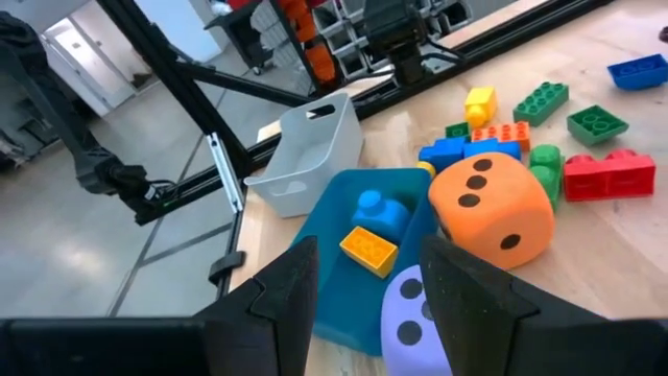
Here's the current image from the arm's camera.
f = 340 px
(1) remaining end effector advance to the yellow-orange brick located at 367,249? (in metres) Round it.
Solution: 0.21 metres.
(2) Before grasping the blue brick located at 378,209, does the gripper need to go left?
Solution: No.
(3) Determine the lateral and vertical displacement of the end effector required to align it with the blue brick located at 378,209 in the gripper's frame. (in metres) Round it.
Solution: 0.03 metres right / 0.09 metres down.
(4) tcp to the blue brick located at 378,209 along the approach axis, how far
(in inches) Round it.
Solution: 9 inches.
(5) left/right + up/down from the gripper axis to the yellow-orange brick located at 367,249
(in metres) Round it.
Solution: 0.02 metres right / 0.12 metres down.
